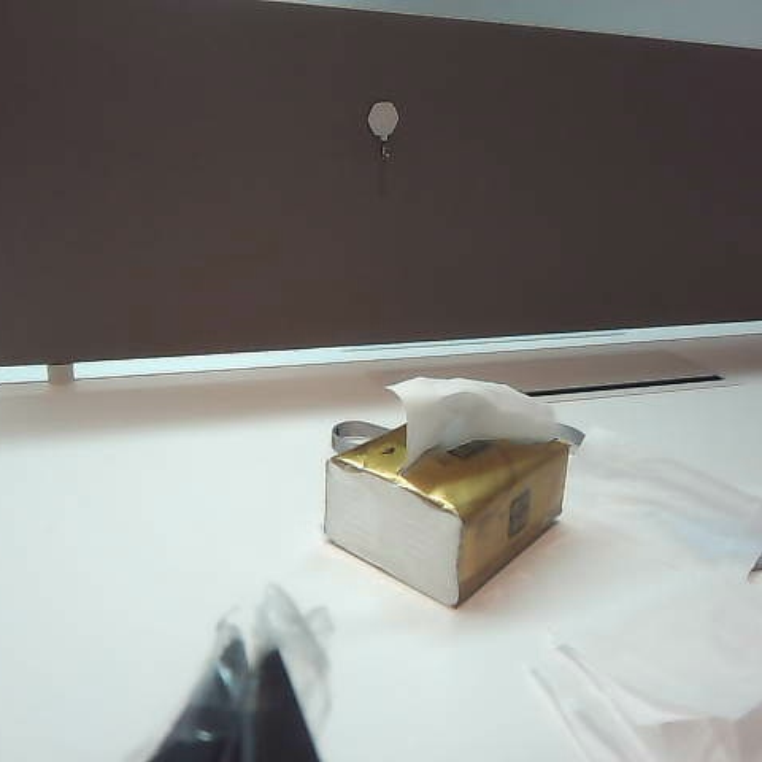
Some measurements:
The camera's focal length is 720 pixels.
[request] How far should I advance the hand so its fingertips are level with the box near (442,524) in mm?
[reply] 242 mm.
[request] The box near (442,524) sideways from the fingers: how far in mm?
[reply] Right 73 mm.
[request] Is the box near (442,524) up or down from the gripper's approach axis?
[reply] Down.
